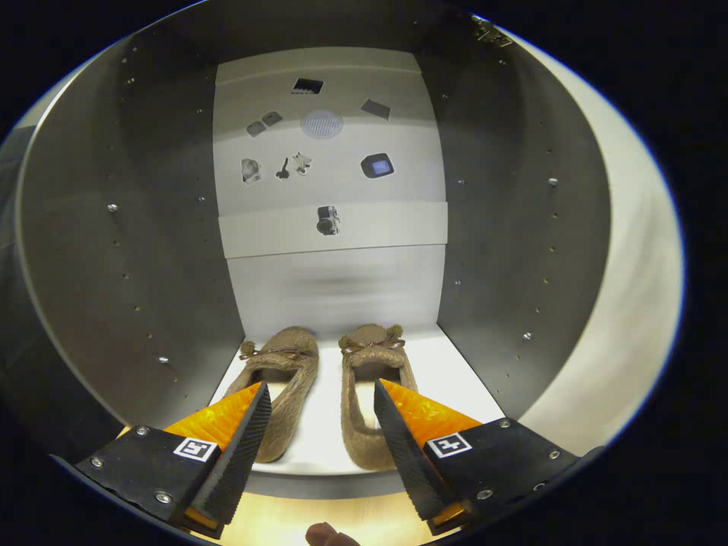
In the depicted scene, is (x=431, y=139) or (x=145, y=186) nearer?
(x=145, y=186)

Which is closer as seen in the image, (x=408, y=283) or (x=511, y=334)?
(x=511, y=334)

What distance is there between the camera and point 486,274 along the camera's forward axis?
10.79 inches

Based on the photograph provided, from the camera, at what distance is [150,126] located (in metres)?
0.127

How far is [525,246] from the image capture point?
201mm

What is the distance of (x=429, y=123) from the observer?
1.020 feet

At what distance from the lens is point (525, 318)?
203 mm

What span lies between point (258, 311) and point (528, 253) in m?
0.378

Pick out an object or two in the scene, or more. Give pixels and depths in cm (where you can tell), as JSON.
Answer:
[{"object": "pale door", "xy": [619, 288]}, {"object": "white bottom shelf", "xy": [445, 371], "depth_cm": 30.0}, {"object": "white back panel", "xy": [331, 152], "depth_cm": 30.9}]

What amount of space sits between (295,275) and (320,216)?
0.346 feet

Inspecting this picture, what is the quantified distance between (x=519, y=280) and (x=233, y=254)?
0.366m

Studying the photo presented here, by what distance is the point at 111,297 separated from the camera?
0.110 meters

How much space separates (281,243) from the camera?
33.4 centimetres

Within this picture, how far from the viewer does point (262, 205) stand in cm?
31.5

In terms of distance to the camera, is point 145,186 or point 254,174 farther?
point 254,174

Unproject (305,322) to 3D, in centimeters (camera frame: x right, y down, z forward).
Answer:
(-9.2, 9.2, 38.6)

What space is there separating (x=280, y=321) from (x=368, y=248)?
7.68 inches

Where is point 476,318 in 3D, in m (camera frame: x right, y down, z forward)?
(0.149, 0.065, 0.298)
